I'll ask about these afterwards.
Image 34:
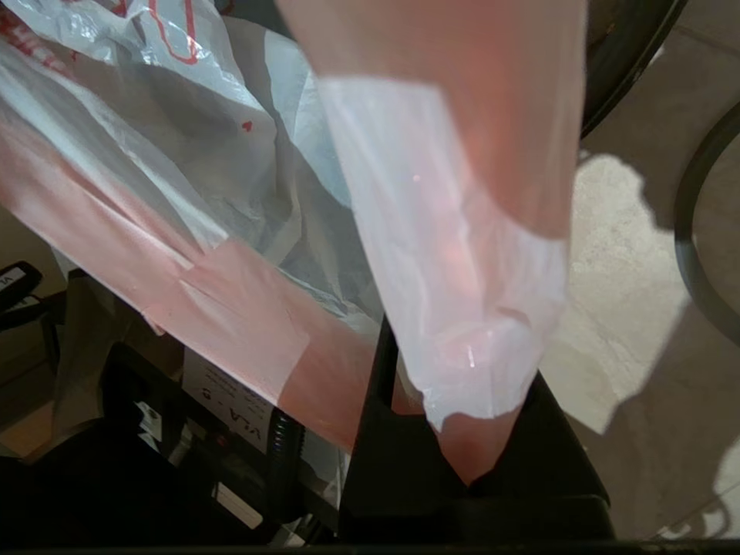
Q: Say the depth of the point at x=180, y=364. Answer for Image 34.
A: 0.405 m
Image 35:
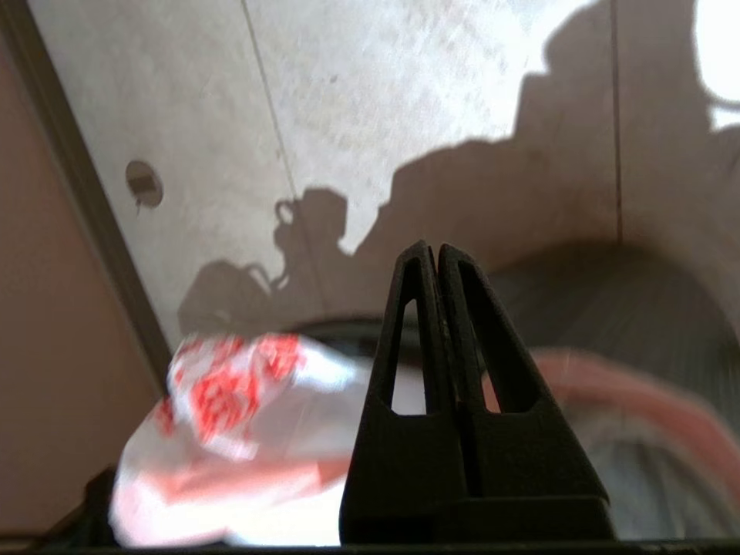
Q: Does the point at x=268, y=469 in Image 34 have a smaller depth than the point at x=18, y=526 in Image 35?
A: Yes
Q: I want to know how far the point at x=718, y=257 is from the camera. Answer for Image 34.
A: 0.379 m
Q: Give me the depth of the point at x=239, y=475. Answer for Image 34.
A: 0.425 m
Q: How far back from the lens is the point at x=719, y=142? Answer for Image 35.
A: 0.314 m
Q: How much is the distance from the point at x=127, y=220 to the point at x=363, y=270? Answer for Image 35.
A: 0.349 m
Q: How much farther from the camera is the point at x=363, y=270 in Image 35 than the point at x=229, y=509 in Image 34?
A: 0.084 m
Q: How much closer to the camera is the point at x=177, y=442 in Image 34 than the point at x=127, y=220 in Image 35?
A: 0.199 m
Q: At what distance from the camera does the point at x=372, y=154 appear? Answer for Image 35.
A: 0.442 m
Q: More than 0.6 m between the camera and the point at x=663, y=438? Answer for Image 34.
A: No
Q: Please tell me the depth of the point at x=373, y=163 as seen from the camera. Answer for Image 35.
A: 0.446 m
